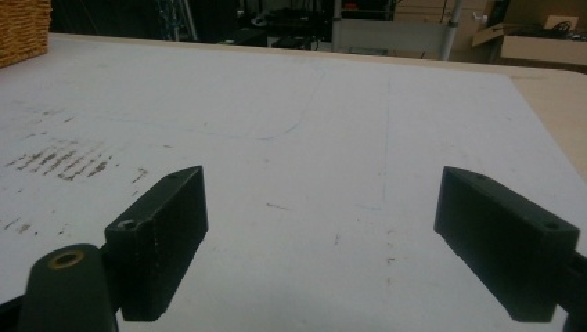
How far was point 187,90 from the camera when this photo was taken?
12.20 inches

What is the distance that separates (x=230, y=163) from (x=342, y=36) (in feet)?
5.46

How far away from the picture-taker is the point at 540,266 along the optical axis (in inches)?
2.55

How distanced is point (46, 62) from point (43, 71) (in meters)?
0.03

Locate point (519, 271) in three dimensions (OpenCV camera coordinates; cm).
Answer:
(5.2, 2.4, 6.9)

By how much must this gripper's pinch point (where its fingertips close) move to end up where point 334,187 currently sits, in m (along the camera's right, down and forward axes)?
(0.017, 0.005, 0.077)

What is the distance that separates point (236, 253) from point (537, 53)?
2.13 metres

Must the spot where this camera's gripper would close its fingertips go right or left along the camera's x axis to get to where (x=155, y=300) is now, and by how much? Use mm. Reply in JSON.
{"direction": "left", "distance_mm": 40}

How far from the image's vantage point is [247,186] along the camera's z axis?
19.1 centimetres

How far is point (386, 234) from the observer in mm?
159

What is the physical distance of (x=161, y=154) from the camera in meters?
0.22

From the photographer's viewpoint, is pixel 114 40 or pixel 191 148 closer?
pixel 191 148

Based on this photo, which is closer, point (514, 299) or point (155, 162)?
point (514, 299)

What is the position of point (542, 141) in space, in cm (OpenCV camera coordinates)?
(19.0, -1.9, 22.7)

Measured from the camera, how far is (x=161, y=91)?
0.31m

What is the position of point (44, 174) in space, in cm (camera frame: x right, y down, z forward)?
(-16.7, 0.6, 20.1)

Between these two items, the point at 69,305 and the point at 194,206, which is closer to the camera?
the point at 69,305

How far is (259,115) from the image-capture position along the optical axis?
26.4 centimetres

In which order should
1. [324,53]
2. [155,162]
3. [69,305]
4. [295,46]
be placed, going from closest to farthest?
[69,305] → [155,162] → [324,53] → [295,46]

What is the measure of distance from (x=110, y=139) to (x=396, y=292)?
0.23 meters

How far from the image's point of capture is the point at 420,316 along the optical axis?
0.12 meters

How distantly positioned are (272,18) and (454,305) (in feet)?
10.25

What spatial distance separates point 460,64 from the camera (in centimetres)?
40.8

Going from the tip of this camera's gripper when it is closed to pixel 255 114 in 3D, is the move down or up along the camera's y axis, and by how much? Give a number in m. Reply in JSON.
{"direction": "up", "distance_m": 0.055}

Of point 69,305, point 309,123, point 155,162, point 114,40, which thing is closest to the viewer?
point 69,305

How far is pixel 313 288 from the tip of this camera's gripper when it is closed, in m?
0.05

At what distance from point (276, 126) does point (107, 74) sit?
24.3 cm
